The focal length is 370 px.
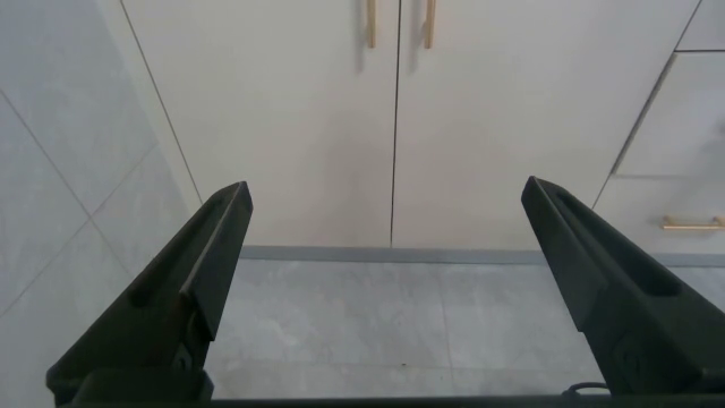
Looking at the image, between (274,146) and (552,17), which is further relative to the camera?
(274,146)

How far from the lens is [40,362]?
0.440 meters

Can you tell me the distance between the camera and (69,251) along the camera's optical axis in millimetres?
484

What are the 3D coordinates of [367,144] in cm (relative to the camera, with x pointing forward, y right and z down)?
(70.1, 1.0, -11.8)

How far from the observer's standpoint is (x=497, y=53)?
578 mm

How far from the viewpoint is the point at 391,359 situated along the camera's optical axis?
0.819 meters

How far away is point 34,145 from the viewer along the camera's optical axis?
43.3 centimetres

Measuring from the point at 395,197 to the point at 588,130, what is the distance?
1.248 ft

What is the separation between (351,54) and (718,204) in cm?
84.5

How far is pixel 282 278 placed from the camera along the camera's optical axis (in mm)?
971

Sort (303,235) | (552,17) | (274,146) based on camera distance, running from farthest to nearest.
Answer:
(303,235) → (274,146) → (552,17)

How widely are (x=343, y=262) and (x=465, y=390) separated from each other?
16.76 inches

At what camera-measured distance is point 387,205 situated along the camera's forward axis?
0.809 metres

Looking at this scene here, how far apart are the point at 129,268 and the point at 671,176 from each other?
1.026m

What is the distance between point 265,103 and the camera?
647 mm

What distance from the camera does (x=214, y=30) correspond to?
56.3 cm

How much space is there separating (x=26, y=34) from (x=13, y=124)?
0.110m

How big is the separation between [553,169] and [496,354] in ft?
1.389

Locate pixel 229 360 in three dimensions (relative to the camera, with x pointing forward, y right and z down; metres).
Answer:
(0.815, -0.296, 0.343)

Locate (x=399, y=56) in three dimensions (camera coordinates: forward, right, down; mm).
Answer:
(586, 59, -239)

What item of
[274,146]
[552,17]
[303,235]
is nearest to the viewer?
[552,17]

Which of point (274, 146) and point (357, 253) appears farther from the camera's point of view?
point (357, 253)
